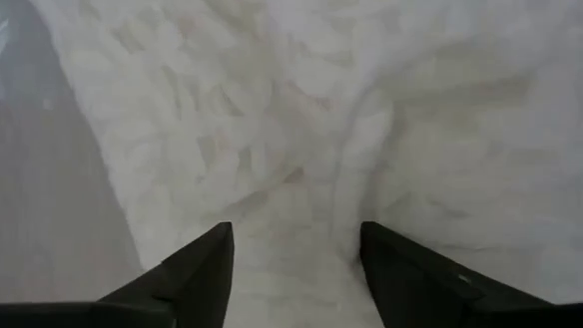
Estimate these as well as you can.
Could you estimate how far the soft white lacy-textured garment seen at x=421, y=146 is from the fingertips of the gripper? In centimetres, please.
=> 5.2
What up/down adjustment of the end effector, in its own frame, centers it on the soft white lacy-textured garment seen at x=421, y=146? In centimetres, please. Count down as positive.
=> -3.0
